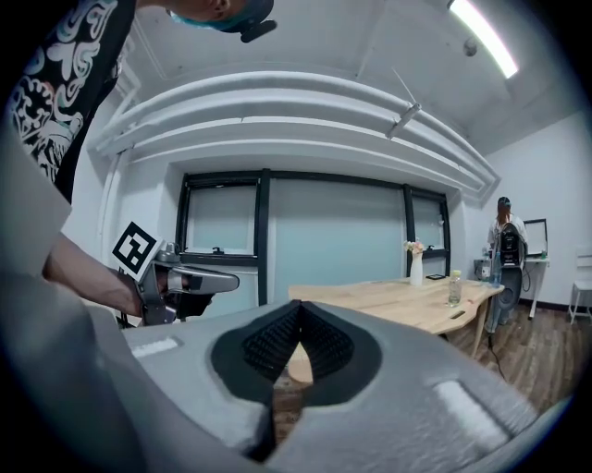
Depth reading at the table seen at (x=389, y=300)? about 65.1 cm
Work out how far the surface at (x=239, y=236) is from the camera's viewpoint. about 136.2 cm
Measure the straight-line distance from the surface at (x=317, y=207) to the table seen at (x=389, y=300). about 107.5 cm
